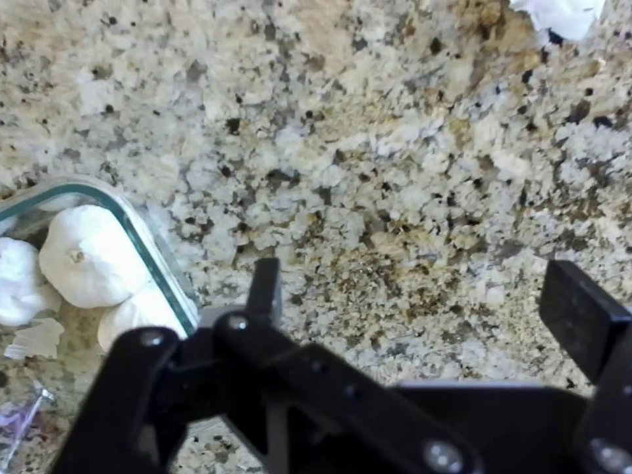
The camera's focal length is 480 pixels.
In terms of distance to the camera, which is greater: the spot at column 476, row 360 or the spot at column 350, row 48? the spot at column 476, row 360
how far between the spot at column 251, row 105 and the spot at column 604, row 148 223 millimeters
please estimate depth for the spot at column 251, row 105 289 millimeters
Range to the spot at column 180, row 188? 304 millimeters
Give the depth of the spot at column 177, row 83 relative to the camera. 284 millimeters
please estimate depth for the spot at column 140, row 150 296 millimeters
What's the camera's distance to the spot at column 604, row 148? 303 millimeters
